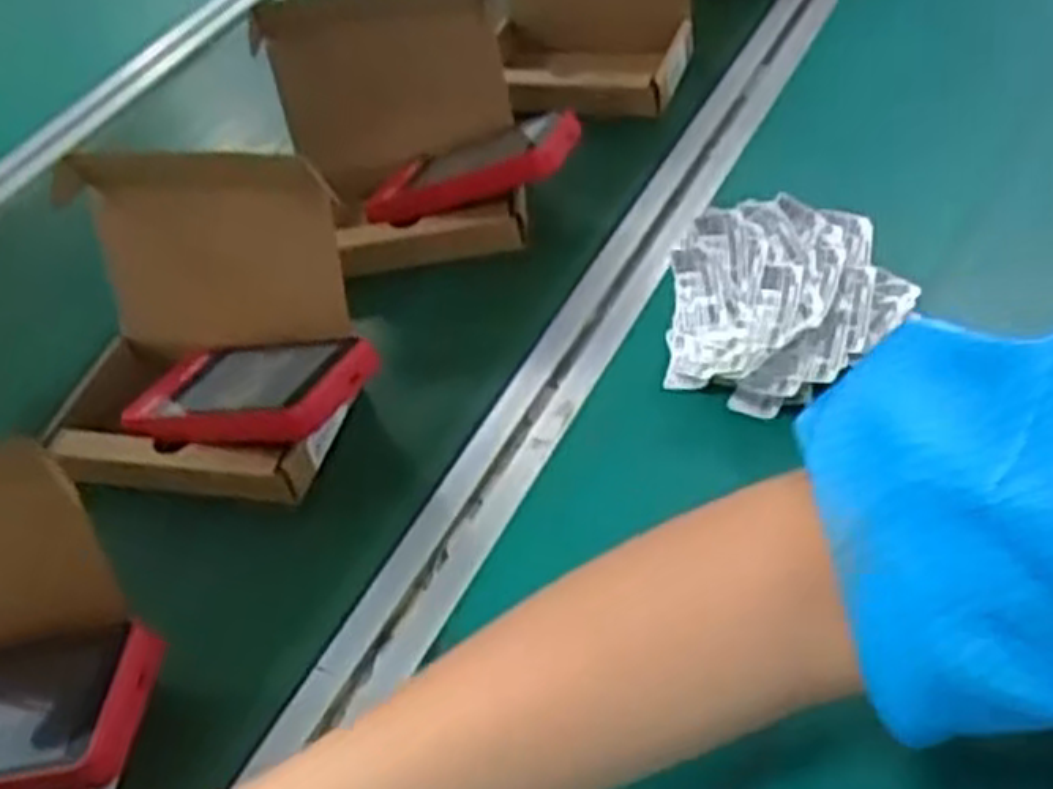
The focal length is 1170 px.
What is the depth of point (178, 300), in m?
0.501
